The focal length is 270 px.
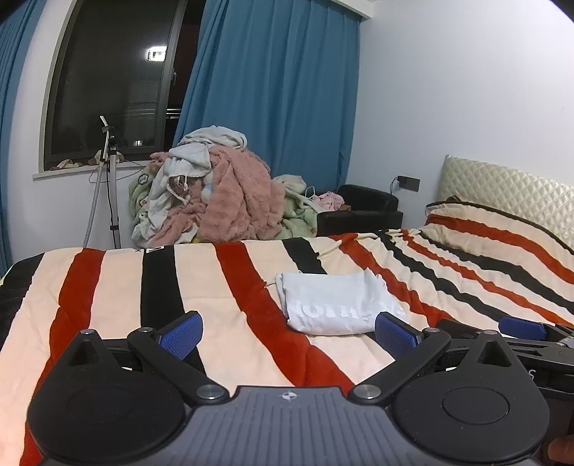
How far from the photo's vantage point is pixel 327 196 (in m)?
1.816

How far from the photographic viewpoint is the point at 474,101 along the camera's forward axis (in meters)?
1.132

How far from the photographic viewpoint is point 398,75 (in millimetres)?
1562

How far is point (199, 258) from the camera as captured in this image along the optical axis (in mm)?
723

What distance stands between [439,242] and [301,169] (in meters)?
1.232

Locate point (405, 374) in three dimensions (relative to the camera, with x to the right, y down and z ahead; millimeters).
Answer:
(34, 37, 66)

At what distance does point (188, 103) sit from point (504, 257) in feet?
6.343

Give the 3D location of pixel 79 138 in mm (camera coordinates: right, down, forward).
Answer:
(-1414, -740, 1247)

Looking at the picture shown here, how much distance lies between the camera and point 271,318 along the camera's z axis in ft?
1.765

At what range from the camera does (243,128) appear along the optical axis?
1.702 meters

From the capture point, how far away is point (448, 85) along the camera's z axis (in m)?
1.251

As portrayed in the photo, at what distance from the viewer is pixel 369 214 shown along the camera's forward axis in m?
1.548

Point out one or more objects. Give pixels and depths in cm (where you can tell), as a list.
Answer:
- dark window (115,90)
- striped bed (108,287): 51.5 cm

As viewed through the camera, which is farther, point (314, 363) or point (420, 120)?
point (420, 120)

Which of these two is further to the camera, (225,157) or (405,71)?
(405,71)

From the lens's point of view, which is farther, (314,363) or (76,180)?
(76,180)

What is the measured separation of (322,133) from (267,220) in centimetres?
105.7

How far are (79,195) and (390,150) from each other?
2.190 m
